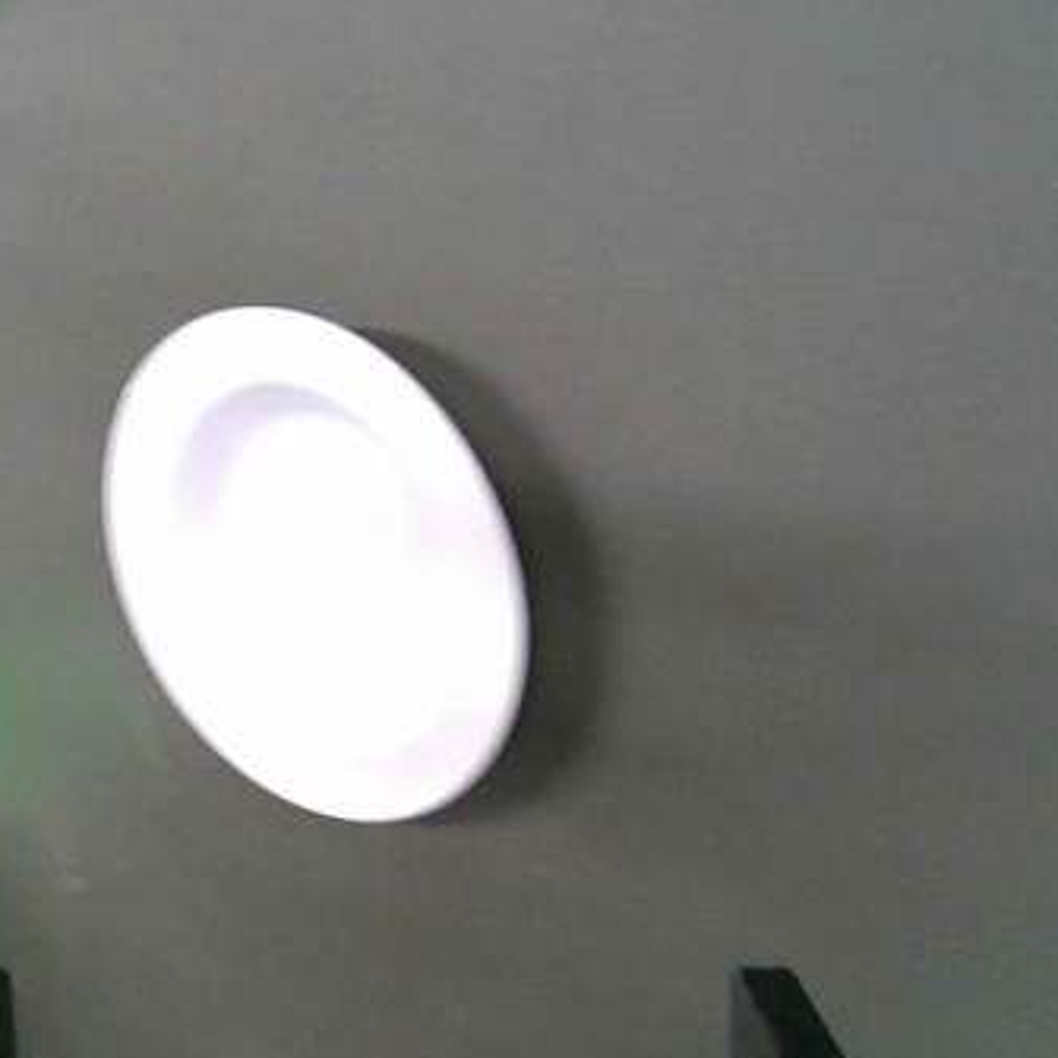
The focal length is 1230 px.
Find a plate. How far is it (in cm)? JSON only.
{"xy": [317, 576], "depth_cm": 52.8}
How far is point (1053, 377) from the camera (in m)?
0.345
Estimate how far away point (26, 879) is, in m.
0.779
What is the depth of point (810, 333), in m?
0.381
